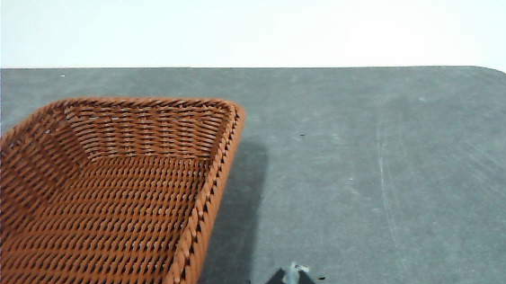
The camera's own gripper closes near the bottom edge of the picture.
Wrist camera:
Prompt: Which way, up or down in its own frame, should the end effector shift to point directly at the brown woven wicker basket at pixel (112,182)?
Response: down

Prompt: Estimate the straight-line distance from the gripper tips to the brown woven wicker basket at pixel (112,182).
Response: 0.305 meters

